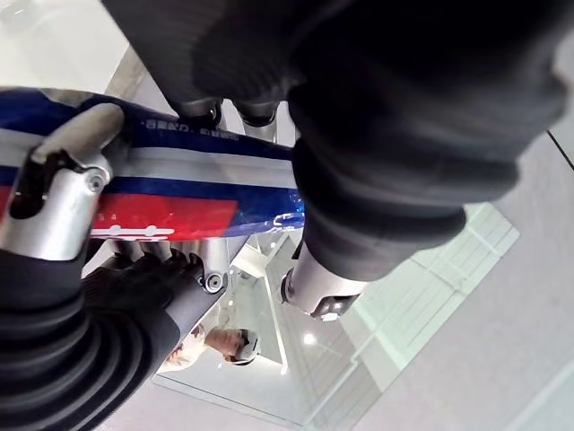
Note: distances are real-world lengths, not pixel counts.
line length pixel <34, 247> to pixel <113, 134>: 31 mm
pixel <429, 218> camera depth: 63 mm
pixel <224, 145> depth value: 94 mm
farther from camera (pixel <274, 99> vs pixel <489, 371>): Pixel <489, 371>
